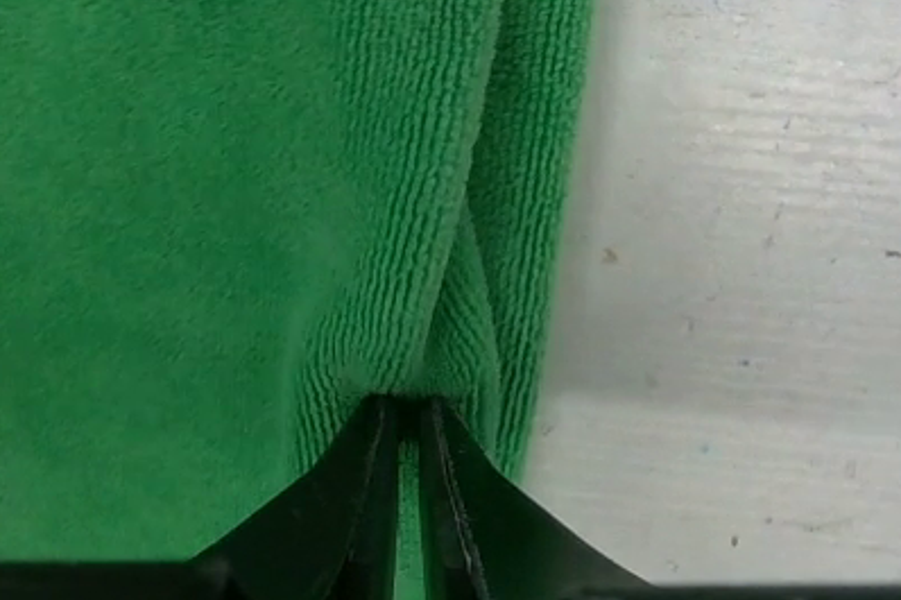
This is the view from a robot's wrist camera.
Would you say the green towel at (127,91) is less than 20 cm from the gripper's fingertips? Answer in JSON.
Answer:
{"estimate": true}
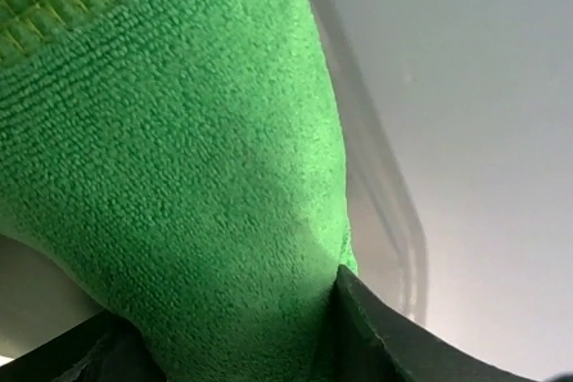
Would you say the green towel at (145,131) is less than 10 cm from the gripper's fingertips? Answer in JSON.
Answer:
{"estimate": true}
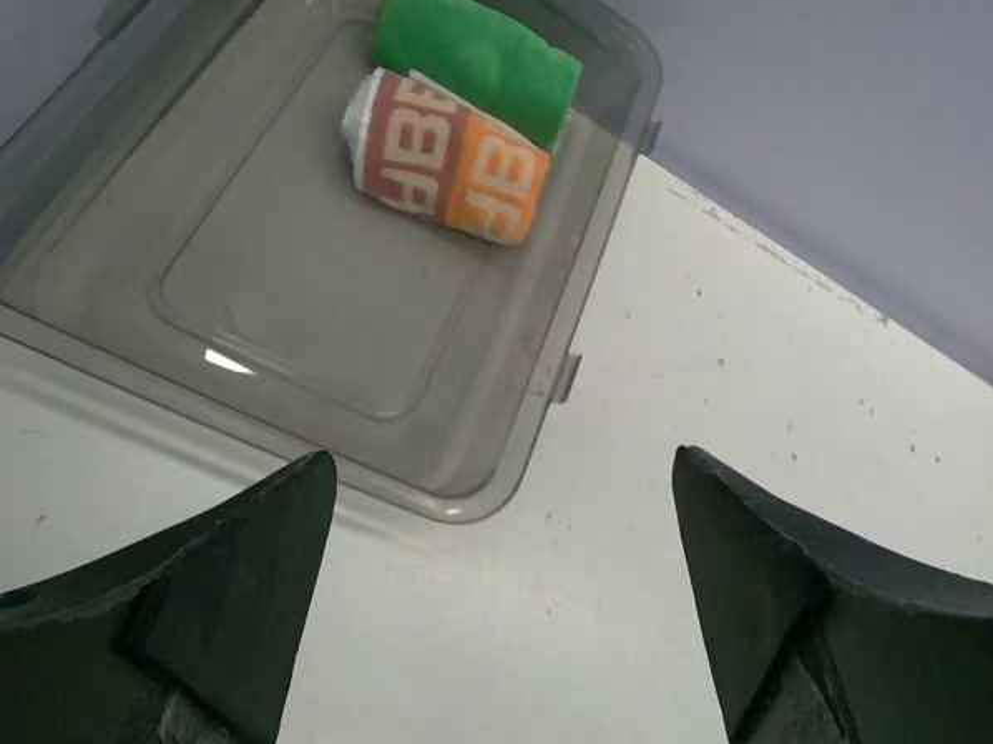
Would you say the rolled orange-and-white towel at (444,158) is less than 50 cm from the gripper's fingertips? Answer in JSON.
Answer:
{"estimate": true}
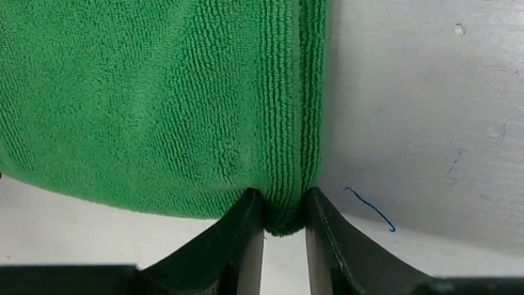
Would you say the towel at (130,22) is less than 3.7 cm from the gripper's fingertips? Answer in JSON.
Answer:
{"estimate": false}
